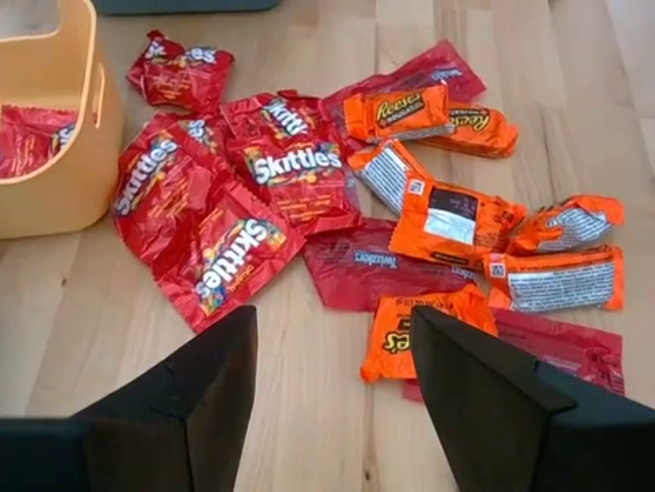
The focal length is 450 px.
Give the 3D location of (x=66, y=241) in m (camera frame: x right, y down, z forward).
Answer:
(-0.169, -0.003, 0.278)

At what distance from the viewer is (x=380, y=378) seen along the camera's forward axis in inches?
9.38

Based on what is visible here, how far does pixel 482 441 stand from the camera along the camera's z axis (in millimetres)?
75

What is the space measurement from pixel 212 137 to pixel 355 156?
0.10 m

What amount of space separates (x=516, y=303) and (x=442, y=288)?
43mm

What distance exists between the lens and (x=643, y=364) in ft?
0.84

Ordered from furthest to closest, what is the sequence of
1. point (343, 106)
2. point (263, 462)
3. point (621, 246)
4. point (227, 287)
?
1. point (343, 106)
2. point (621, 246)
3. point (227, 287)
4. point (263, 462)

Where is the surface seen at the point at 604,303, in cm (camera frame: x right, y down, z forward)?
(15.8, 3.3, 26.4)

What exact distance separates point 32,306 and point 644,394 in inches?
13.95

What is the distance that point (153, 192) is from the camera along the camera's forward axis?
0.28 metres

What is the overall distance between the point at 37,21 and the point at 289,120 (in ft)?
0.83

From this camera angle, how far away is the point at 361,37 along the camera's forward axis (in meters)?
0.36

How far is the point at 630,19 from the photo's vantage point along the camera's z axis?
372mm

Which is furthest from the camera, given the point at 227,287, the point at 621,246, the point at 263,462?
the point at 621,246

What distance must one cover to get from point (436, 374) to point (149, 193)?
0.778 feet

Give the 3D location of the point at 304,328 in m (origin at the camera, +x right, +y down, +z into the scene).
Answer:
(-0.014, 0.048, 0.259)

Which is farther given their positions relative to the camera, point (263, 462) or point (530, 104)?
point (530, 104)

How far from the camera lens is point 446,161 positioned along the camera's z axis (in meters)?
0.31

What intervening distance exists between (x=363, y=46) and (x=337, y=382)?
25.9 centimetres

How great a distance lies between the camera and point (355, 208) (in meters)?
0.28

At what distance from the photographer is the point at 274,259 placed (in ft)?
0.87

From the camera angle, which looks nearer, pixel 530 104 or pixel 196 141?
pixel 196 141

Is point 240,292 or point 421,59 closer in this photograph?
point 240,292
